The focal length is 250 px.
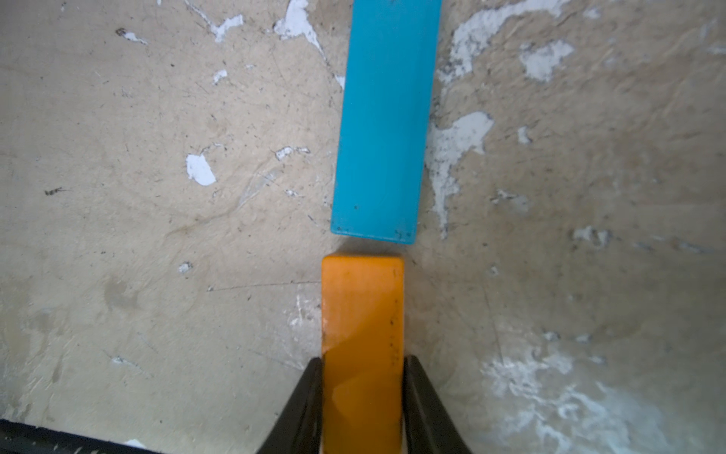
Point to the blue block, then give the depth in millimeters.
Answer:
(382, 118), 84 millimeters

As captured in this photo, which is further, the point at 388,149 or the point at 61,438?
the point at 61,438

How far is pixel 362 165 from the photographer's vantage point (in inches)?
3.36

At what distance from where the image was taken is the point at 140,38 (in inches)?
4.82

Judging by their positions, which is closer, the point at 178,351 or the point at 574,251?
the point at 574,251

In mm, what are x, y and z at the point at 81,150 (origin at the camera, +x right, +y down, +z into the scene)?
(-144, -37, 131)

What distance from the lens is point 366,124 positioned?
0.278ft

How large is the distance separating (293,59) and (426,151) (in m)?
0.066

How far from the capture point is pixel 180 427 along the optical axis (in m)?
0.121

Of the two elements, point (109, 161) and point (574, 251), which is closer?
point (574, 251)

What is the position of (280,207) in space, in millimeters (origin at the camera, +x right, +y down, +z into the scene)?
(-34, -8, 108)

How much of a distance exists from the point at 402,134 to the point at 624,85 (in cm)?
7.3

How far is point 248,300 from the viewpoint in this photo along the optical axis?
11.2cm

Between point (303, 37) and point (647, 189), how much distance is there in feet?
0.437

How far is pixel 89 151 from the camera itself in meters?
0.130

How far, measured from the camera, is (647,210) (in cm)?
8.2

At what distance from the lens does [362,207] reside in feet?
0.281

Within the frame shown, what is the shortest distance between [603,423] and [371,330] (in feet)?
0.272
